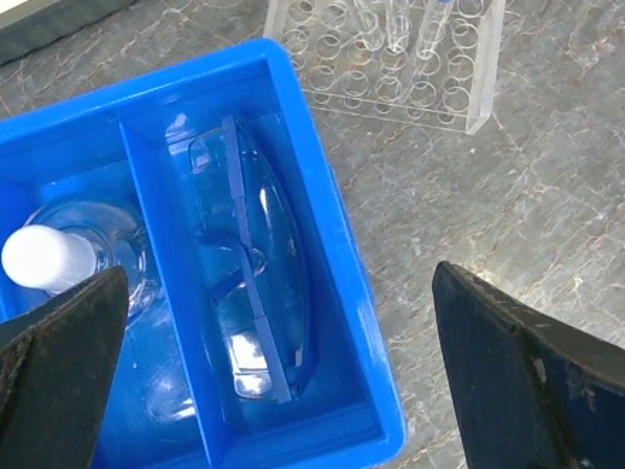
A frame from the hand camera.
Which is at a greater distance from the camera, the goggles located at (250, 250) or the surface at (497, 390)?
the goggles located at (250, 250)
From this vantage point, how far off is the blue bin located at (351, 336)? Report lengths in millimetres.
257 millimetres
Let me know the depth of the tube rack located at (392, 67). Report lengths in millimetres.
339 millimetres
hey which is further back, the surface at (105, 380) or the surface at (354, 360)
the surface at (354, 360)
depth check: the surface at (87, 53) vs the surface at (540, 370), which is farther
the surface at (87, 53)
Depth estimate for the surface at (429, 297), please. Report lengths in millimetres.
331 millimetres
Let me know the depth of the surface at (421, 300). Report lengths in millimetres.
330 millimetres
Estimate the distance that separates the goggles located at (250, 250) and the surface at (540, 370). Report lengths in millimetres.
228 millimetres
